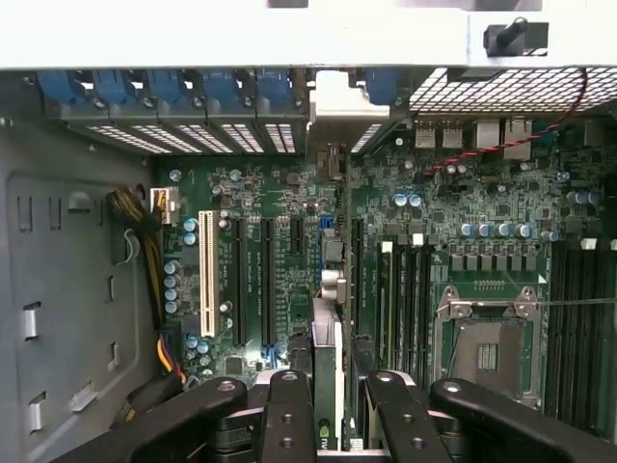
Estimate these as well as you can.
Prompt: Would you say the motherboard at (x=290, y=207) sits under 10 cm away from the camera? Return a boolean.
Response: False

